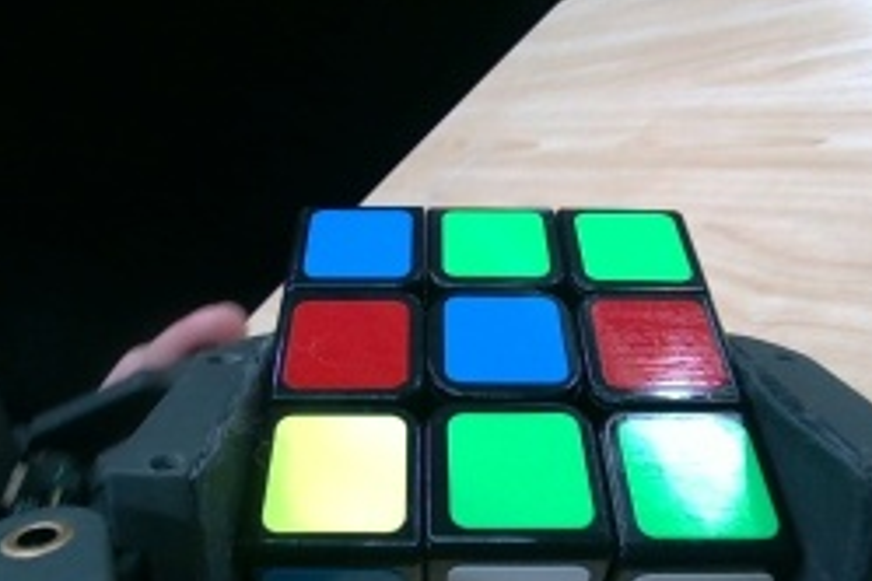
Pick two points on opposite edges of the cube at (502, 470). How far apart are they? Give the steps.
Real size ≈ 5.7 cm
Edges: (264, 470), (768, 470)
Size in the image = 768 - 264 = 504 px
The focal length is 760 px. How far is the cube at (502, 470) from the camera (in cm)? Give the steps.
Depth = focal length · real size / size in the image = 760 · 5.7 / 504 = 8.6 cm
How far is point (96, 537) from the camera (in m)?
0.07
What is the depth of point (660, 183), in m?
0.38
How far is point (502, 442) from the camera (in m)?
0.09
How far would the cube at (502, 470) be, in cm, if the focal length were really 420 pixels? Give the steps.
Depth = focal length · real size / size in the image = 420 · 5.7 / 504 = 4.8 cm
